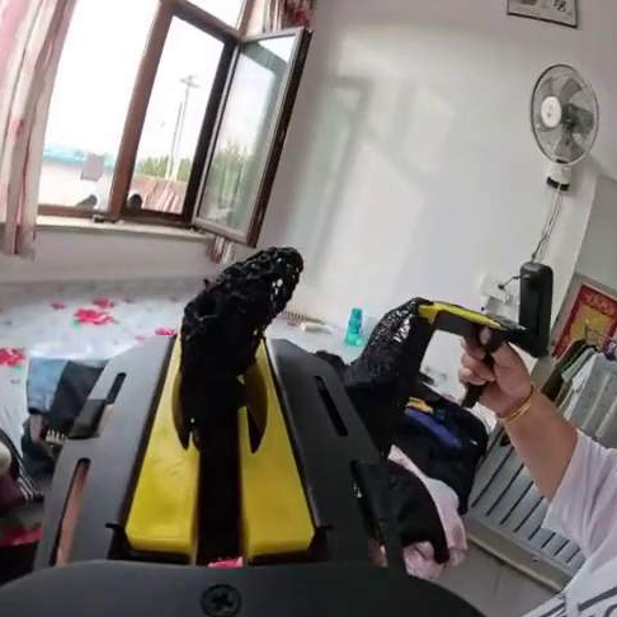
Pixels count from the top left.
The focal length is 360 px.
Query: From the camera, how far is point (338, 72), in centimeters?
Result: It's about 223.5 centimeters away.
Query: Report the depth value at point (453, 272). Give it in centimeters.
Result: Close to 199.2 centimeters.
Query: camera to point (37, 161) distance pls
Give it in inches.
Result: Maybe 50.4 inches.
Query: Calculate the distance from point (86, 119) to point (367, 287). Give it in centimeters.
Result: 198.4 centimeters or so.
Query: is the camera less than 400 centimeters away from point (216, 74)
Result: yes
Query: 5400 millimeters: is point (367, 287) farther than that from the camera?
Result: no
